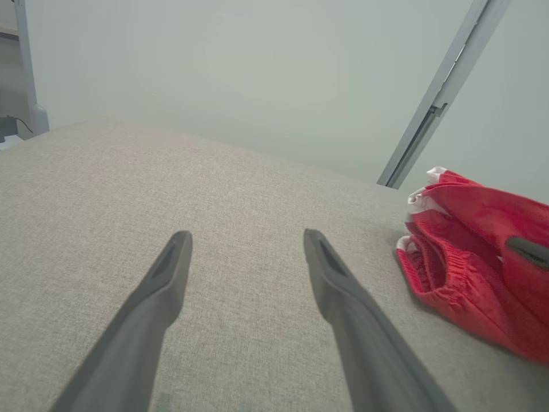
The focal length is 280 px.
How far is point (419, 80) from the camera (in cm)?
65.3
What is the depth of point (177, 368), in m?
0.170
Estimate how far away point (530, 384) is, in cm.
21.4
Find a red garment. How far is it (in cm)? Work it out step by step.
Location: (500, 296)
Opposite edges: (485, 338), (532, 200)
Apparent size = √((532 − 485)² + (338 − 200)²) = 146 px
True size ≈ 11.7 cm
Distance = focal length × true size ÷ apparent size = 280 × 11.7 ÷ 146 = 22.4 cm
